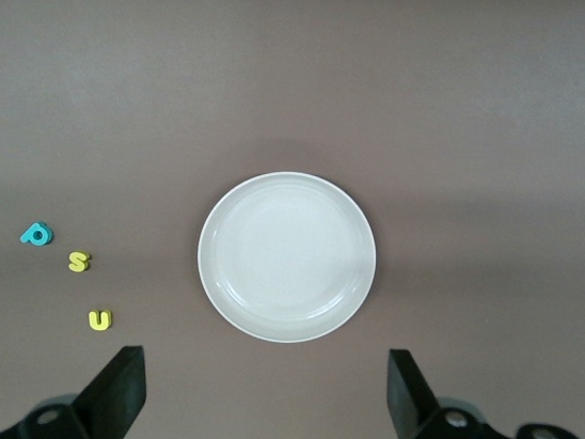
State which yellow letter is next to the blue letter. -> The yellow letter S is next to the blue letter.
depth from camera for the empty beige plate located at (286, 257)
Report lengths in cm. -> approx. 48.5 centimetres
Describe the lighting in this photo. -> The lighting is soft and somewhat dim, with faint shadows on the surface.
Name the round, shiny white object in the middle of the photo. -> A white plate
Tell me how far it is between the spot at (236, 240) and the empty beige plate located at (286, 257). Report lengths in cm. -> approx. 6.2 centimetres
What's the z-distance of the spot at (40, 143) from the camera (cm)? -> approx. 47.0 centimetres
